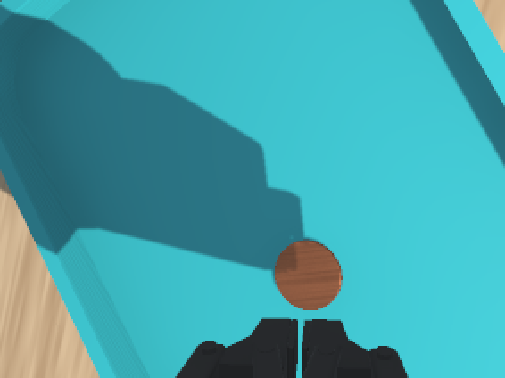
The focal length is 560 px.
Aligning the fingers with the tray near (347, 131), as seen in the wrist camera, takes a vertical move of 55 mm up.
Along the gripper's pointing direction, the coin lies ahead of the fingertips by 37 mm.
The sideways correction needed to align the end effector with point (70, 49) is 101 mm to the left.
